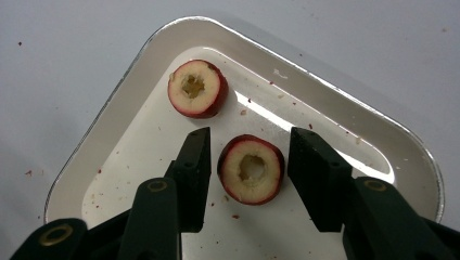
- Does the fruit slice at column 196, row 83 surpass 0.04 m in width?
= No
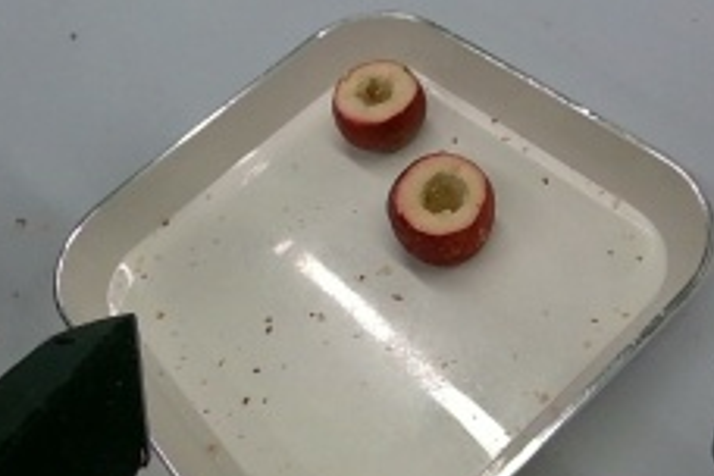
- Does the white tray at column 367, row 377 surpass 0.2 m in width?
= No
